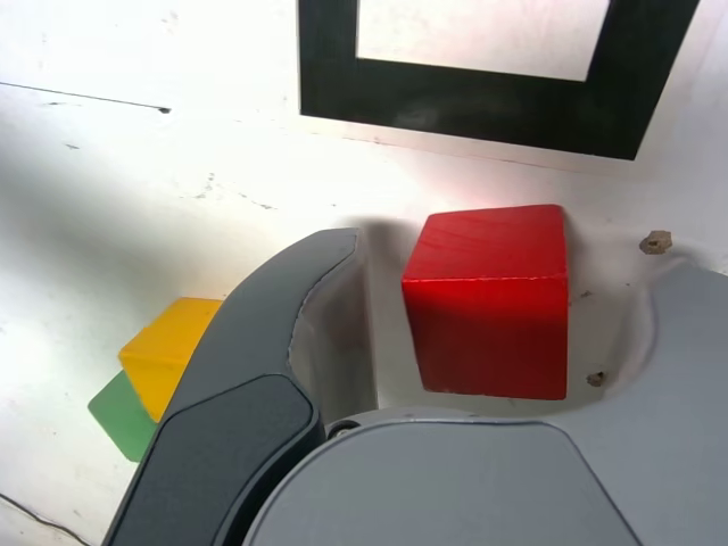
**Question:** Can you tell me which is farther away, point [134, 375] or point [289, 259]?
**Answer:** Point [134, 375]

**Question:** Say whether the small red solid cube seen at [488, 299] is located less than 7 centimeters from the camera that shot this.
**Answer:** No

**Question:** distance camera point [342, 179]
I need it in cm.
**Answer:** 14.8 centimeters

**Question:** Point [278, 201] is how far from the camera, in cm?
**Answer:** 16.1 centimeters

